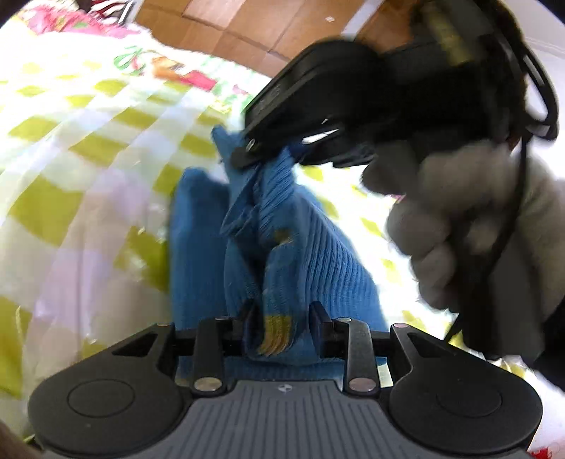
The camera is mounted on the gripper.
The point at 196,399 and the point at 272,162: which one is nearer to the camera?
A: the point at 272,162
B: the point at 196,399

B

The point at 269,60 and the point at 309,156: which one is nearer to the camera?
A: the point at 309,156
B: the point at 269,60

A

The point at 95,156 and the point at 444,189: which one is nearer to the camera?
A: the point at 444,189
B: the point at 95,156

A

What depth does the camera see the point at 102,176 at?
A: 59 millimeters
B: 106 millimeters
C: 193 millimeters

C

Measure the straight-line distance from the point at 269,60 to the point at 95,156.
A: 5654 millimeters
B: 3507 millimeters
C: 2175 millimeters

C

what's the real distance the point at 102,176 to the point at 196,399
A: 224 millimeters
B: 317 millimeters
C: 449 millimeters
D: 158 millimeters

A

